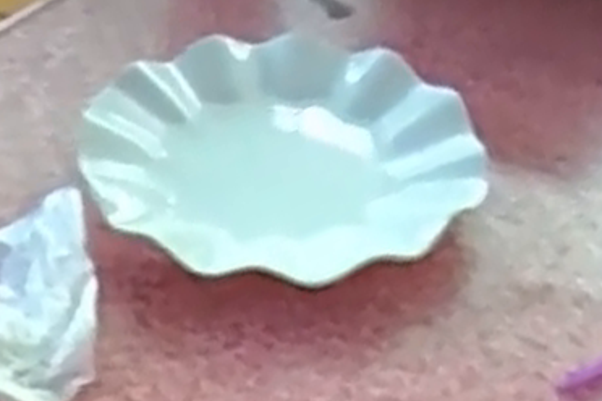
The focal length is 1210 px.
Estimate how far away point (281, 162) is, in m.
0.57
